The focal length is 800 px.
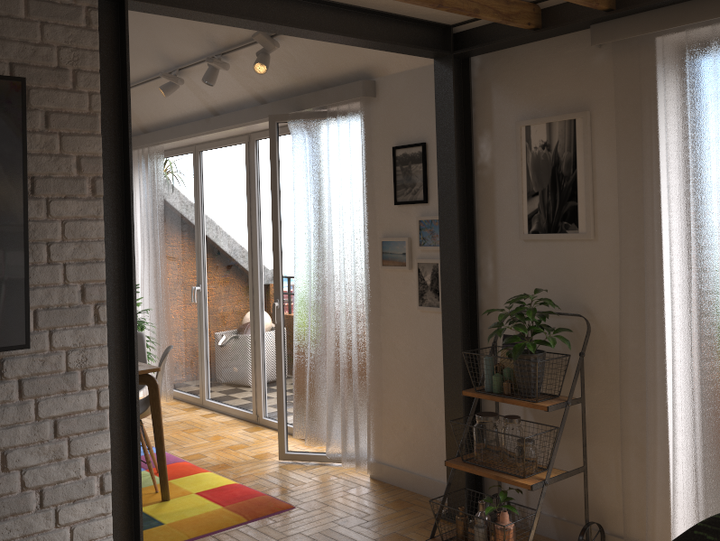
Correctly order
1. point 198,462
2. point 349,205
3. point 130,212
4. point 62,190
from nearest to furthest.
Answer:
point 62,190 → point 130,212 → point 349,205 → point 198,462

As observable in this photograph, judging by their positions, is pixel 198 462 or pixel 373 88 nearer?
pixel 373 88

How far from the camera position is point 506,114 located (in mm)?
3901

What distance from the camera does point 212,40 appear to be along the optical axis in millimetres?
5184

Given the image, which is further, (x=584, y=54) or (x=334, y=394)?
(x=334, y=394)

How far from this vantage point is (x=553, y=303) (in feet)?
11.6

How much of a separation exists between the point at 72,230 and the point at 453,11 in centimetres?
172

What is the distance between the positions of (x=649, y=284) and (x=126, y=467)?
7.13 ft

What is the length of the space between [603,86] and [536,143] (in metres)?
0.43

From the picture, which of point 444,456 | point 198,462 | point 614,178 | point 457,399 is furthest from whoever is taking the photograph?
point 198,462

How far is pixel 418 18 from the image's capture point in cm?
378

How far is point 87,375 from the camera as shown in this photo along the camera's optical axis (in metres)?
2.72

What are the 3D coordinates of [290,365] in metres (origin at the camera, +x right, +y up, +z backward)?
(-0.45, -0.61, -5.24)

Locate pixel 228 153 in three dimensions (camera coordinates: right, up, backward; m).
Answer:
(-1.07, 0.95, -6.49)

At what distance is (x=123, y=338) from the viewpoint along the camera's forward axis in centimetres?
296

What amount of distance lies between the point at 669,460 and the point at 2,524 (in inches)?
98.9

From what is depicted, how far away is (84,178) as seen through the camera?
8.82 feet

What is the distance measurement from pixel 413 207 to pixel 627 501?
1.88 m

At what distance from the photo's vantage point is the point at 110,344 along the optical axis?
2.93 m

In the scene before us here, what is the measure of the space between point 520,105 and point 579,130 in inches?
15.3

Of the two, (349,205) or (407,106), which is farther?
(349,205)

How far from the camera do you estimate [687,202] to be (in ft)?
10.5

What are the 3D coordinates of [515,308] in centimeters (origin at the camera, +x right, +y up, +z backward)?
(70, -17, -357)
